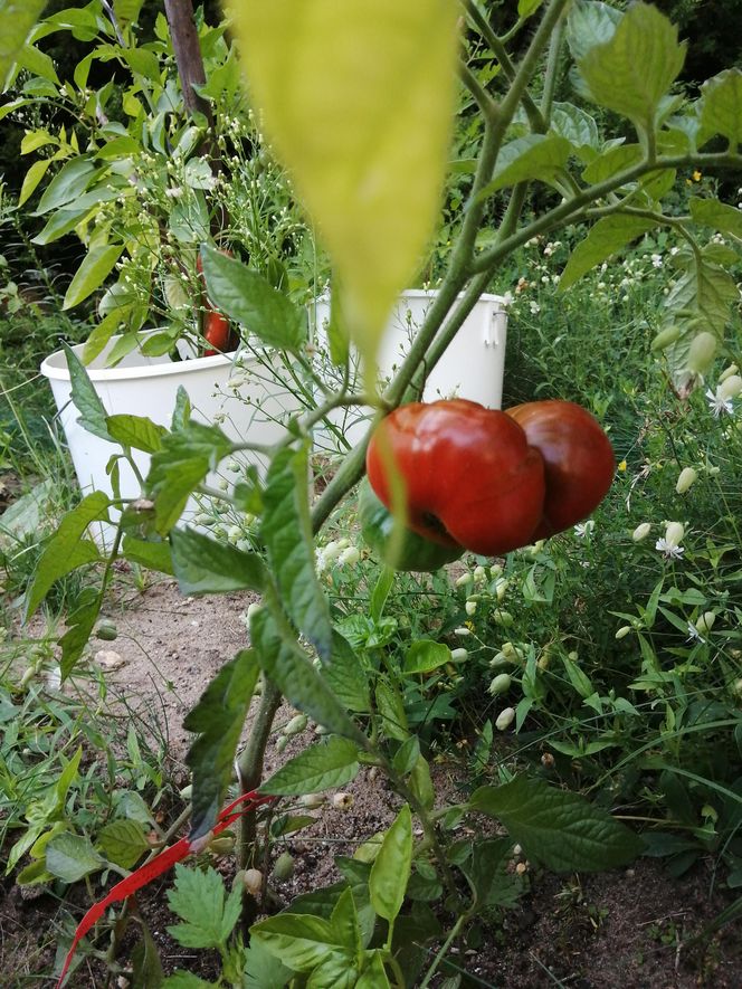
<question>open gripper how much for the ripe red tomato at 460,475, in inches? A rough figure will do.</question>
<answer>~3 inches</answer>
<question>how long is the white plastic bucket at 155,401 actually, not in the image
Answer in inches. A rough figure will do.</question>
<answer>~10 inches</answer>
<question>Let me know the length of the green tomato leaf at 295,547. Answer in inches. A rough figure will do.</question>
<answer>~3 inches</answer>
